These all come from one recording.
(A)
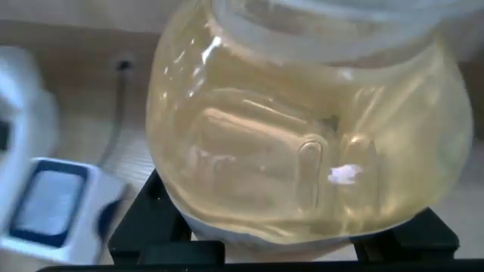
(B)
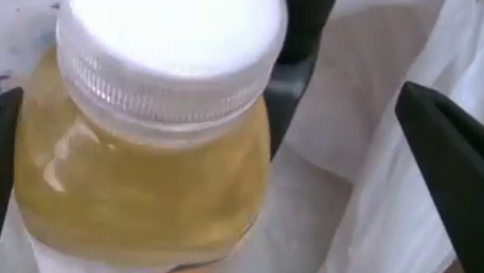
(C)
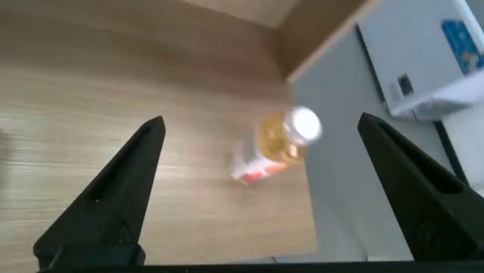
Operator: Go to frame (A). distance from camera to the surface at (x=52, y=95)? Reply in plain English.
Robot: The camera is 15.0 in from the surface at (x=52, y=95).
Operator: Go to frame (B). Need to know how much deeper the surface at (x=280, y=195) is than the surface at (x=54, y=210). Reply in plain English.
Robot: Depth difference is 6.6 in.
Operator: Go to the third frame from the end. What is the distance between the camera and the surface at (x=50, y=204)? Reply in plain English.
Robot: 12.1 in.
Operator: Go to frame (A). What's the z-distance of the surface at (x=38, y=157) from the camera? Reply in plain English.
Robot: Somewhere near 13.4 in.
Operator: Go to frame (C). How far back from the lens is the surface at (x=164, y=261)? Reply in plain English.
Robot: The camera is 12.1 in from the surface at (x=164, y=261).
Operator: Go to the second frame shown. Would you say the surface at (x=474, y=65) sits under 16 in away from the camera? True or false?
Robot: true
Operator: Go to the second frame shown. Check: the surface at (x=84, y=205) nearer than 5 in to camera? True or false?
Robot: true
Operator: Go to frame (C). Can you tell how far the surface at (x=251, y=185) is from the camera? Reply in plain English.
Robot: 15.7 in.
